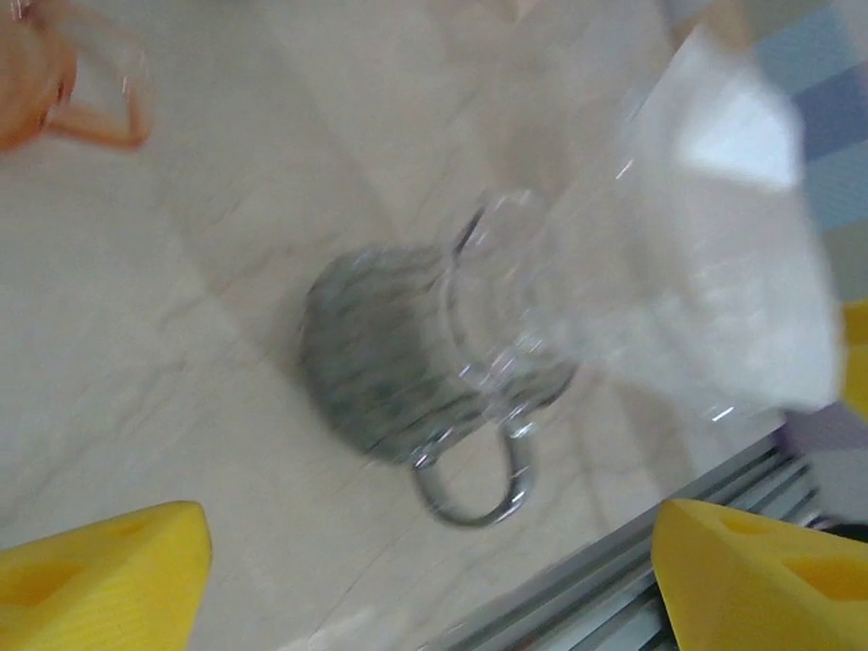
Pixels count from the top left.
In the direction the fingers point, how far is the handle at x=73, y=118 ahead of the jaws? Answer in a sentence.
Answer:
The fingertips would draw even with the handle at x=73, y=118 after a forward move of 13.2 centimeters.
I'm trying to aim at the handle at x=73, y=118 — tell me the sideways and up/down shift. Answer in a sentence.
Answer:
The horizontal and vertical correction to target the handle at x=73, y=118 is 12.5 centimeters left and 5.7 centimeters up.
